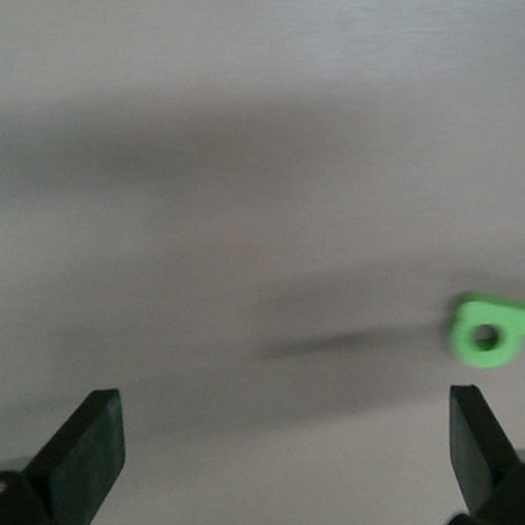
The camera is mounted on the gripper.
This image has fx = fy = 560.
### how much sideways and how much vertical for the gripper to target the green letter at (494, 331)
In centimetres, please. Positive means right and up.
(+7.2, +0.7)

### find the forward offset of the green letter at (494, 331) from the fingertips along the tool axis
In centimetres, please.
3.4

